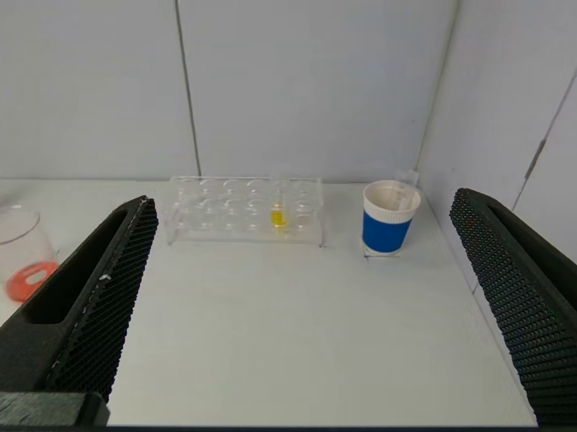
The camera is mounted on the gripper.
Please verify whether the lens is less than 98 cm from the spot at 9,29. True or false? True.
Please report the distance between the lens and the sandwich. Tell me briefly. I can't find the sandwich in this picture.
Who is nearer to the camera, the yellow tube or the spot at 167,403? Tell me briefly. I'd say the spot at 167,403.
